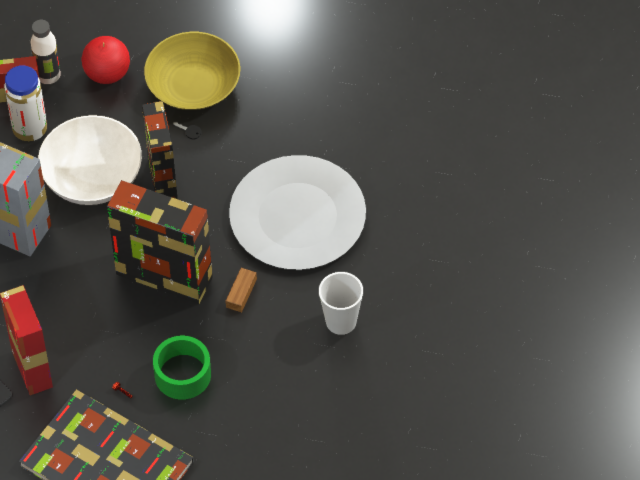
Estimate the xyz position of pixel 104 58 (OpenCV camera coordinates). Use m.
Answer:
(-0.374, -0.315, 4.667)

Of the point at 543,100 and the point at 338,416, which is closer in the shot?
the point at 338,416

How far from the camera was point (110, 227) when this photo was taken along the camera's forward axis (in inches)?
172.79

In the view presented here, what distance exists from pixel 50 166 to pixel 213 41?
37.8 centimetres

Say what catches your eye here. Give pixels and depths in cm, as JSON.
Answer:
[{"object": "block", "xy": [241, 289], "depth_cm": 446.8}, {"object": "bottle", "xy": [45, 52], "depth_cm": 465.1}]

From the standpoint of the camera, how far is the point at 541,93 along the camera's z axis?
470.7 cm

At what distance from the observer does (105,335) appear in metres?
4.449

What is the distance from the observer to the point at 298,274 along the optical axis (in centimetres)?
451.0

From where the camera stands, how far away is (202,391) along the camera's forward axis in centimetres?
438.8

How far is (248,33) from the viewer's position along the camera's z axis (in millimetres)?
4784

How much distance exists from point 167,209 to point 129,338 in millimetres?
250

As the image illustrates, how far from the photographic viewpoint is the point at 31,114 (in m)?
4.593

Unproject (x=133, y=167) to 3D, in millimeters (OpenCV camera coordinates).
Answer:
(-319, -124, 4598)

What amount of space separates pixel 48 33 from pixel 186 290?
0.531m

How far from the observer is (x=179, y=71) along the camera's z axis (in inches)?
186.44

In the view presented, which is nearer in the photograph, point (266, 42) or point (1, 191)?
point (1, 191)

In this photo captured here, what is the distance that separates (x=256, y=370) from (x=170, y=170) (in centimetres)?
37.8
